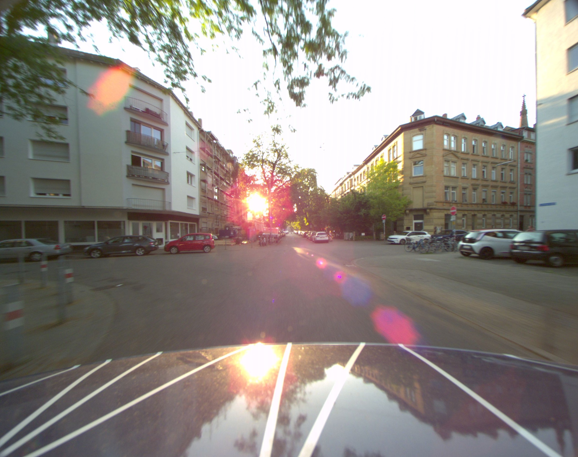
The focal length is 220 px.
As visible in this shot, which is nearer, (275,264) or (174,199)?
(275,264)

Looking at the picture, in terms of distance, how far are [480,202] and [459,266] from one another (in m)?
28.5

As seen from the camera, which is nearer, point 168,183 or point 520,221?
point 168,183

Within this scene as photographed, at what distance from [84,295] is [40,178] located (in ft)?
53.9

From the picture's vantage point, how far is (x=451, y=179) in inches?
1107

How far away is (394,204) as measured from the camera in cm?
2595

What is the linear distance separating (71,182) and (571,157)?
32.3 meters

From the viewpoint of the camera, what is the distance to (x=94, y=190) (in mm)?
16911

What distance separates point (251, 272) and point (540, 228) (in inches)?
694

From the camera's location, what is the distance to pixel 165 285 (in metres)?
7.04

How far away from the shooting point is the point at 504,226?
32.3 m

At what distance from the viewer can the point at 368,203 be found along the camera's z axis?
26.8 metres

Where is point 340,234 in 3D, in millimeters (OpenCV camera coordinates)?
(8909, 1136, 37287)

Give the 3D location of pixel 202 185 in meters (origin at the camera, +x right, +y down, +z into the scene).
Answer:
(-11.55, -5.73, 29.11)

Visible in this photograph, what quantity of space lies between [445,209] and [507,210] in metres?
13.2

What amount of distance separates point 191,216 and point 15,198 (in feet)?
38.7

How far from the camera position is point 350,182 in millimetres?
55426

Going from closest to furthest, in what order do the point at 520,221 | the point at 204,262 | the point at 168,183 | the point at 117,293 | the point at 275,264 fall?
the point at 117,293 < the point at 275,264 < the point at 204,262 < the point at 168,183 < the point at 520,221

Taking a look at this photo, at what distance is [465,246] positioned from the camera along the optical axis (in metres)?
11.2

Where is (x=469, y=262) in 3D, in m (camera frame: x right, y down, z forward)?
(8.52, 1.61, 10.13)

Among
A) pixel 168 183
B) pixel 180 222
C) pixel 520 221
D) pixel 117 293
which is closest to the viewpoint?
pixel 117 293

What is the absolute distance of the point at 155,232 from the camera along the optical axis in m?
20.0
